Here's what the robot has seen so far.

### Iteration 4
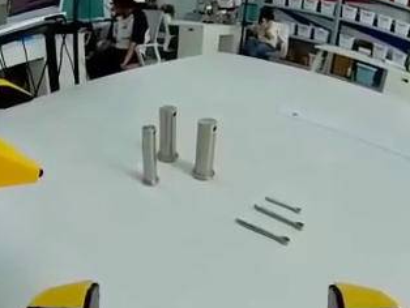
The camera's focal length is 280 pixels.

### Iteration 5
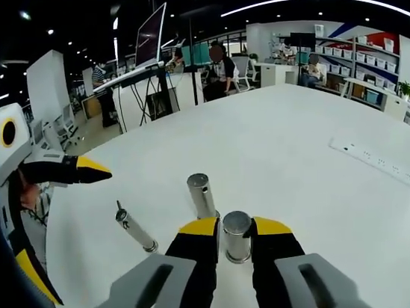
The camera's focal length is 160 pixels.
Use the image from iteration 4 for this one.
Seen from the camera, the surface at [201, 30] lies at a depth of 327.5cm.
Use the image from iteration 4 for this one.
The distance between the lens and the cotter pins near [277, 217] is 25.4cm.

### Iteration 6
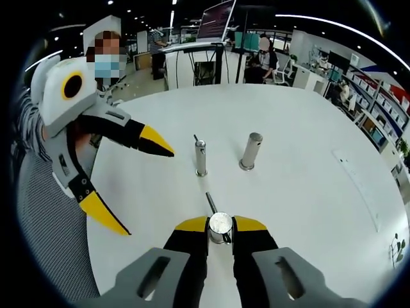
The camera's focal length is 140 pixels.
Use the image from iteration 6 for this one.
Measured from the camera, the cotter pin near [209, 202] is 17.8cm away.
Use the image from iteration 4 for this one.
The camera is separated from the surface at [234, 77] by 74.2cm.

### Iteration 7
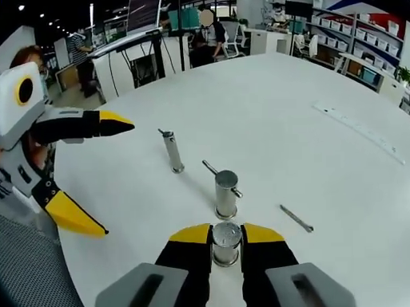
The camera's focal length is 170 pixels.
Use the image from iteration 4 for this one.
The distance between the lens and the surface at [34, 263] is 17.7cm.
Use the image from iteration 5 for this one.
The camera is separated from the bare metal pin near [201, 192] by 13.9cm.
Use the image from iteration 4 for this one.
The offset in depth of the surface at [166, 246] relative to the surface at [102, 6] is -135.5cm.
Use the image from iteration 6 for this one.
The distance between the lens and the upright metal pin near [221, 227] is 10.2cm.
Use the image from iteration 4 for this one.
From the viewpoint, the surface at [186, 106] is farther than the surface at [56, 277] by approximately 33.0cm.
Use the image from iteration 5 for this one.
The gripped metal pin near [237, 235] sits 9.3cm from the camera.
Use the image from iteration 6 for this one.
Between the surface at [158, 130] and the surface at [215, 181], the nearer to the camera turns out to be the surface at [215, 181].
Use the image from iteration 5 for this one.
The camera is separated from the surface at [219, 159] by 26.8cm.
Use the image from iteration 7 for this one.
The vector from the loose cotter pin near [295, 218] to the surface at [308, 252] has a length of 4.6cm.
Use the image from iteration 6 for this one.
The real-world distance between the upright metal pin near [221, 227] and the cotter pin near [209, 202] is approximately 7.7cm.
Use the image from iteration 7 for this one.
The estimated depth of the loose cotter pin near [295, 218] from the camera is 16.6cm.
